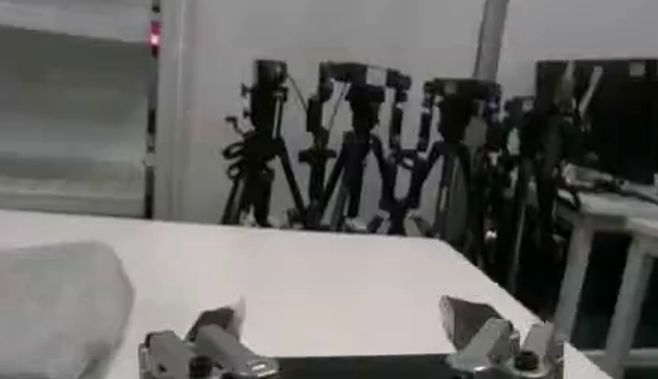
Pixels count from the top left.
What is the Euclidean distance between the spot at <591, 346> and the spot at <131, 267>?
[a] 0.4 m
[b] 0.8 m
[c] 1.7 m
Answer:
c
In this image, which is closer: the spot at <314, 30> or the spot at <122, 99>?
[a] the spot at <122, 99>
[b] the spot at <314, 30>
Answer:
a
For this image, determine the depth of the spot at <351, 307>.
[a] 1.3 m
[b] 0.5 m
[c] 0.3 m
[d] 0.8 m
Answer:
b
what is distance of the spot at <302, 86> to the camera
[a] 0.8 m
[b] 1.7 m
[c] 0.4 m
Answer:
b
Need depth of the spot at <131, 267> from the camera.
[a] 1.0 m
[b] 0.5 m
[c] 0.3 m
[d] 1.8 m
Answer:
b
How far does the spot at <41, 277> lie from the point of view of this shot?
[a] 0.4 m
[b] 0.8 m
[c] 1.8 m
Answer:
a
